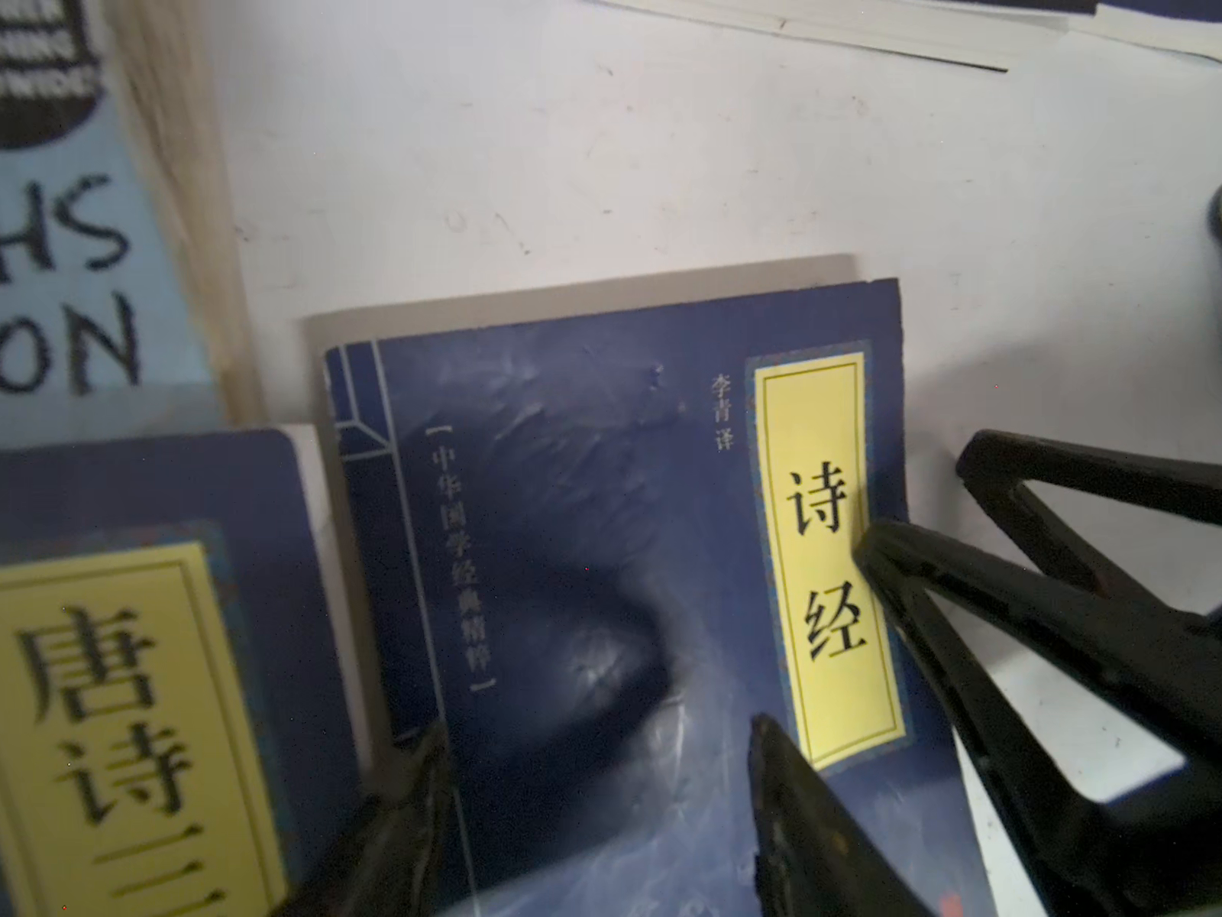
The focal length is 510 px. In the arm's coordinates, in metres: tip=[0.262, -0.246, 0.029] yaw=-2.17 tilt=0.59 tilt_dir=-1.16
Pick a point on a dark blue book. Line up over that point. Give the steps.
Dark blue book: pixel (108, 750)
Where the gripper would land: (570, 709)
Gap right in the picture ~ -0.068 m
Gap up in the picture ~ 0.015 m (measured parallel to the ground, though from here the point appears below the landing spot)
Picture right, in the arm's axes = (cos(yaw), sin(yaw)) = (cos(-2.17), sin(-2.17)) = (-0.564, -0.826)
Picture up, in the arm's axes = (-sin(yaw), cos(yaw)) = (0.826, -0.564)
Move = gap right * picture right + gap up * picture up = -0.068 * (-0.564, -0.826) + 0.015 * (0.826, -0.564) = (0.051, 0.048) m
New position = tip + move = (0.262, -0.246) + (0.051, 0.048) = (0.313, -0.198) m
Length of the move = sqrt(0.051**2 + 0.048**2) = 0.070 m
Already lined up (within 0.02 m)? 0.070 >= 0.02, so no
